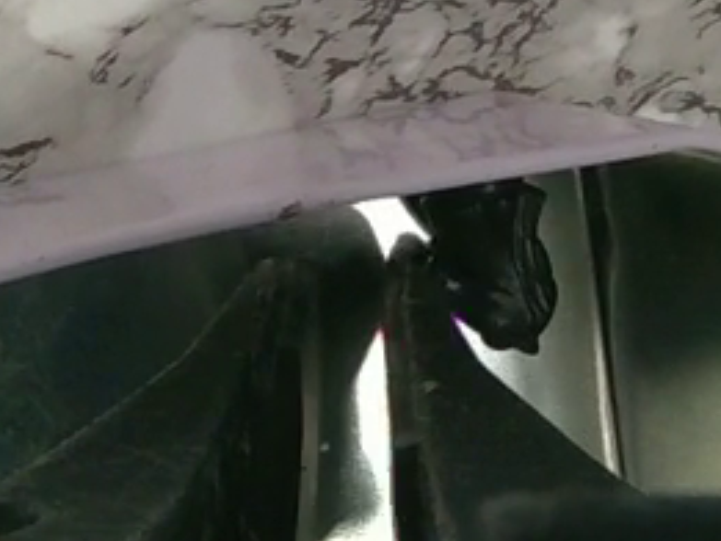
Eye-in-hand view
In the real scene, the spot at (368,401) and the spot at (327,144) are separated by 4 cm, point to point.
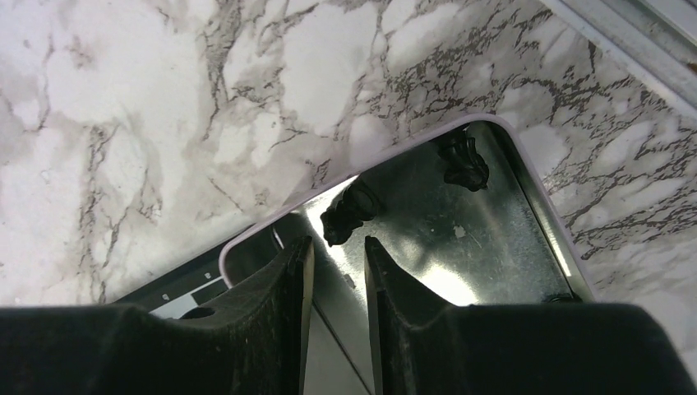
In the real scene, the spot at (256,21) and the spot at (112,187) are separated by 13 cm, point to point.
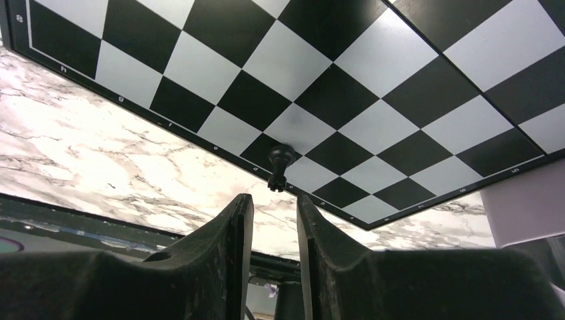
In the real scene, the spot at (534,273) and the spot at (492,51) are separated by 12 cm, point to point.
